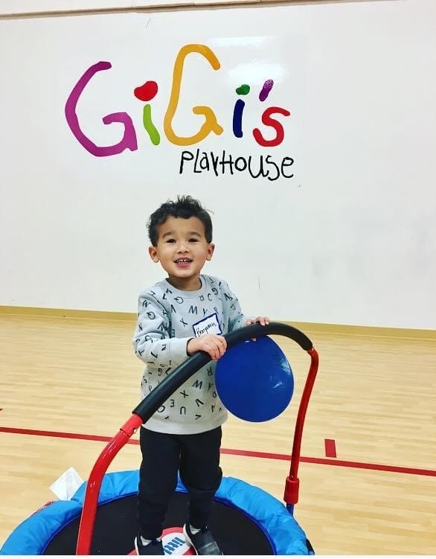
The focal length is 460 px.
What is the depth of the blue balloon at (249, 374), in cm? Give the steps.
Edge pixels: (259, 337), (259, 422)
Physical size ≈ 22.5 cm
Size in the image = 422 - 337 = 85 px
Depth = focal length · physical size / size in the image = 460 · 22.5 / 85 = 121.8 cm
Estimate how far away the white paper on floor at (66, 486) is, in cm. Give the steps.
Edge pixels: (55, 496), (78, 473)
Physical size ≈ 12.5 cm
Size in the image = √((78 - 55)² + (496 - 473)²) = 33 px
Depth = focal length · physical size / size in the image = 460 · 12.5 / 33 = 174.2 cm
